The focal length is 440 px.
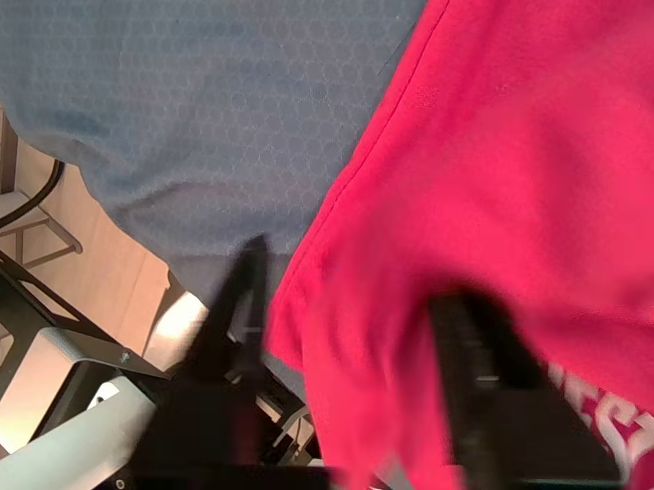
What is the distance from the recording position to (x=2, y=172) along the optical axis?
1328mm

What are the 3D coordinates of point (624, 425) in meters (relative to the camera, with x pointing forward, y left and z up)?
(0.117, -0.078, -0.047)

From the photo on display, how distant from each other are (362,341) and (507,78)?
3.48 inches

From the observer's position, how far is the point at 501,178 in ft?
0.344

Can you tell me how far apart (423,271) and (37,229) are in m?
1.580

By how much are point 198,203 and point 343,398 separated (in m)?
0.132

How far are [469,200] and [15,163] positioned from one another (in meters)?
1.633

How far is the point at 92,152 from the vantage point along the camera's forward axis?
24.3cm

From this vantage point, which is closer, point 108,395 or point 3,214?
point 108,395

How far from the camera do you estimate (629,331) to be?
0.109 meters

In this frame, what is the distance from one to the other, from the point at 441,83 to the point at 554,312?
7.7 cm

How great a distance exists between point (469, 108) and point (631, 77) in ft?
0.136

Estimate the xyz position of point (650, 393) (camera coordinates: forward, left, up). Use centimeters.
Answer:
(11.0, -8.0, -3.7)

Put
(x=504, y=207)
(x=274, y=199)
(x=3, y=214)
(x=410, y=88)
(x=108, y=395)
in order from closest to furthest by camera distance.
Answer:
(x=504, y=207)
(x=410, y=88)
(x=274, y=199)
(x=108, y=395)
(x=3, y=214)

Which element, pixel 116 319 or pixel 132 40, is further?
pixel 116 319

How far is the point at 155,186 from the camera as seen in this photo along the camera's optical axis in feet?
0.740

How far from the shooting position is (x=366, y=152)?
0.519ft

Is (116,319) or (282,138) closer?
(282,138)

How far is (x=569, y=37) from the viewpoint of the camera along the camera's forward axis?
12.3cm

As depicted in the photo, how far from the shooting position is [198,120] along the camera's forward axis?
19.9 centimetres

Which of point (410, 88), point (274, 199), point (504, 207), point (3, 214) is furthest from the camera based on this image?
point (3, 214)

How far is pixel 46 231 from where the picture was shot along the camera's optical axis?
1.360 metres

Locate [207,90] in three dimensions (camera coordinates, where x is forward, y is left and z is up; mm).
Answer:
(191, 53, 68)
